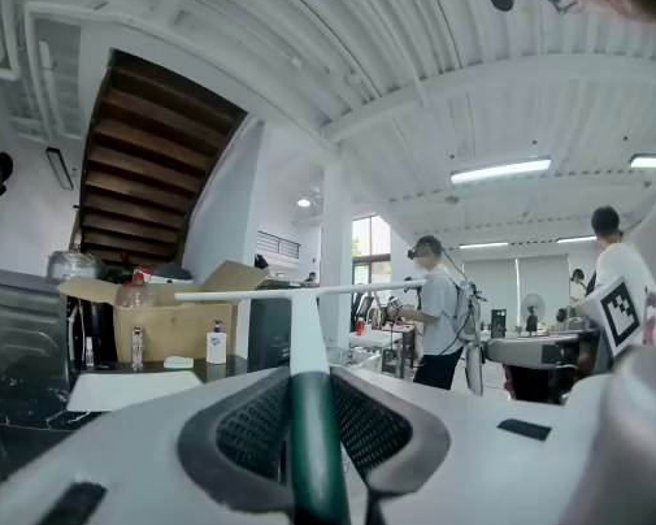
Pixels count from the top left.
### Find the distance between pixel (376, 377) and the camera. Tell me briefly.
It's roughly 0.1m from the lens.

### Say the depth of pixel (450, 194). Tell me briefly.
It's about 2.4m away.

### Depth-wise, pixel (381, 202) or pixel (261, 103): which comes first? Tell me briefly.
It looks like pixel (261, 103) is nearer.

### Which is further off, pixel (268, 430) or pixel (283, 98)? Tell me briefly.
Pixel (283, 98) is the farther one.

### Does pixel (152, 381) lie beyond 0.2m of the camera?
yes

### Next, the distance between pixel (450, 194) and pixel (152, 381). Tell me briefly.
Best guess: 3.3m.

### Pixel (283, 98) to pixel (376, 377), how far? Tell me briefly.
Around 1.9m.

